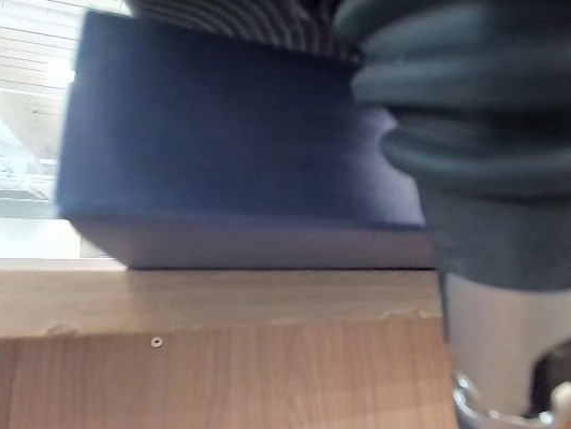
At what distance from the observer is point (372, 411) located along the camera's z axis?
0.43 m

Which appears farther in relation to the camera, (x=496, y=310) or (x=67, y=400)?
(x=67, y=400)

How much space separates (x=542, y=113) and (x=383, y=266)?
0.179 ft

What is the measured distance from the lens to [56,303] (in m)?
0.08

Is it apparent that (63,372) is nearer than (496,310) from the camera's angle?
No

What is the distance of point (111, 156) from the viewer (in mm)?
54

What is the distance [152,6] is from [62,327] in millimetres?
72

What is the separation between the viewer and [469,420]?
78 mm

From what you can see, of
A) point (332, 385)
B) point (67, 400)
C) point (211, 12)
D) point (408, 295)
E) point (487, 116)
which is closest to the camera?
point (487, 116)

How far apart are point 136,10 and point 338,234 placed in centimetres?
6.2

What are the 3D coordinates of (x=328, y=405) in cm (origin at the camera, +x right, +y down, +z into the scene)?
(5.3, 23.6, 40.9)

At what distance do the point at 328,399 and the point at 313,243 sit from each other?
16.16 inches

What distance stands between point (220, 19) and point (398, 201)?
0.177ft

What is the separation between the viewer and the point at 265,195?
0.06 meters

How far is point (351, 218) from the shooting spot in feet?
0.21

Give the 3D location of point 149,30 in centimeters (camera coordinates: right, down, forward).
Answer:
(-2.5, -3.4, 6.3)

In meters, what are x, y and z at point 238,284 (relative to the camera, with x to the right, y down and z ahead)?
(-0.012, 0.019, 0.088)

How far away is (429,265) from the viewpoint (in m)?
0.10

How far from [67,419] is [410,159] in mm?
399

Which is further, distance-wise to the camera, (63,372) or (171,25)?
(63,372)

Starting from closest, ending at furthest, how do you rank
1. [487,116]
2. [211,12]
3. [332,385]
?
[487,116] < [211,12] < [332,385]

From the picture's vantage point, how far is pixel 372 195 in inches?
2.64

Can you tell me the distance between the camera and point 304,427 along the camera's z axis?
0.39 meters
